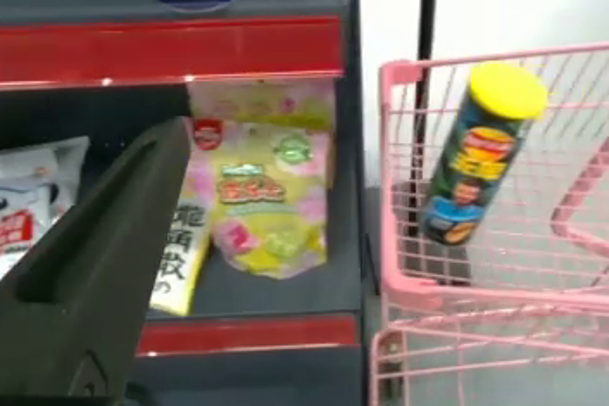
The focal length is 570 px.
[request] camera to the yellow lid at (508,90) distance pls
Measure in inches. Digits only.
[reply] 19.5
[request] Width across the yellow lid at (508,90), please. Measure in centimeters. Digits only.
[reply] 6.8
